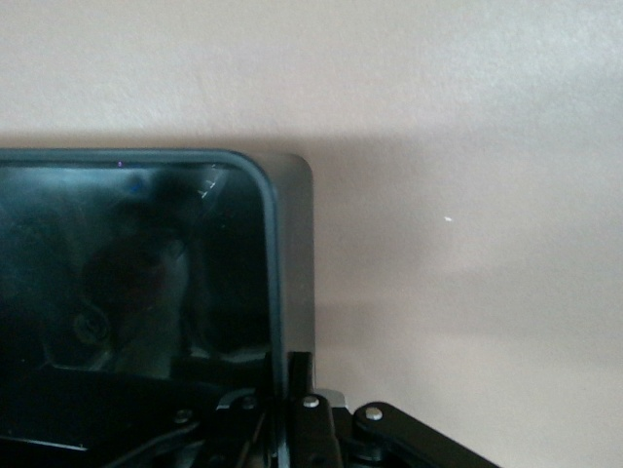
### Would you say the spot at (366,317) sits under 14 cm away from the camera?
No

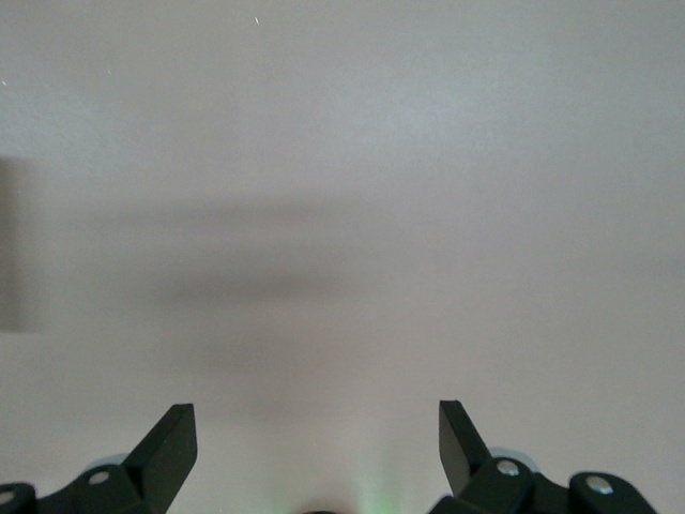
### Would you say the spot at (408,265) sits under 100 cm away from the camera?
Yes

